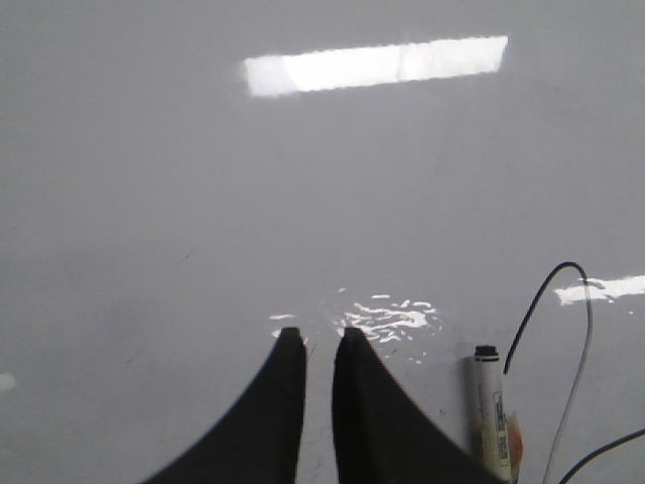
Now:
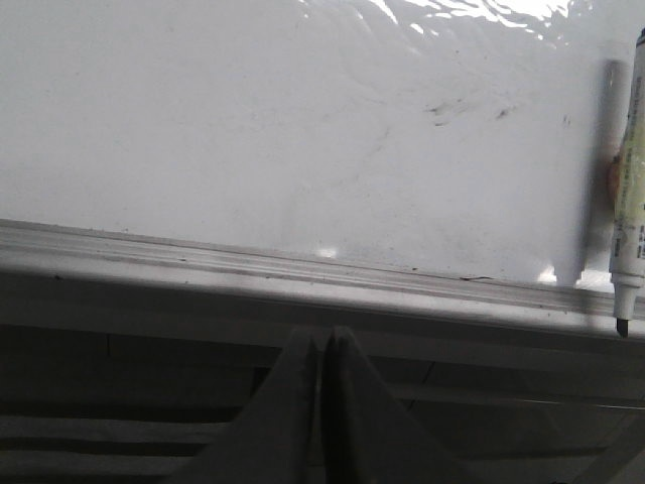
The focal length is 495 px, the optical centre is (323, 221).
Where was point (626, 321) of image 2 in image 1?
out of view
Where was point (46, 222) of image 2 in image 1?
out of view
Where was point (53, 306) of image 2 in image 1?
out of view
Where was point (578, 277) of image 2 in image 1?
out of view
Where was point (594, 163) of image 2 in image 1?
[469, 437]
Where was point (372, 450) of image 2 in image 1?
on the gripper
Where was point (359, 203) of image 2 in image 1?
out of view
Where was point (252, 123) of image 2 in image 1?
out of view
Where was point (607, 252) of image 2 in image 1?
out of view
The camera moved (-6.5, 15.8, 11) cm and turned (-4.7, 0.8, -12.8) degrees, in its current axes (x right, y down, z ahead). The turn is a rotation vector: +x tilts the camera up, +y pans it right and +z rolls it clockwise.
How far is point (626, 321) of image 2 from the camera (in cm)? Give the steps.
Match in image 1: out of view, so can't triangulate
Depth: about 21.5 cm
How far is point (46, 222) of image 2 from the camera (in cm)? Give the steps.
Match in image 1: out of view, so can't triangulate
Depth: about 18.2 cm
